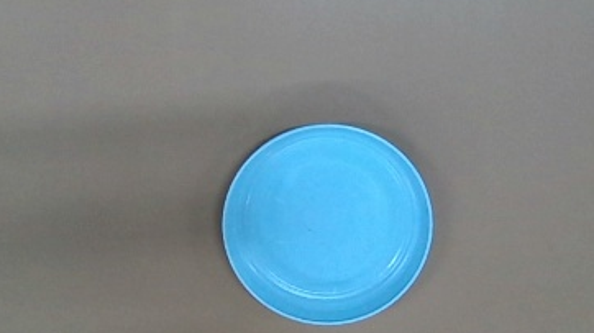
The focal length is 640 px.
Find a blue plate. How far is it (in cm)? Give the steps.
Pixel: (327, 209)
Edge pixels: (223, 224), (432, 224)
Apparent span = 432 - 223 = 209 px
Physical span ~ 19.7 cm
Depth = focal length * physical span / apparent span = 640 * 19.7 / 209 = 60.3 cm
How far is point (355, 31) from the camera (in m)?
0.59
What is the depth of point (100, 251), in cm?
63.4
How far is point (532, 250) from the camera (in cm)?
62.4
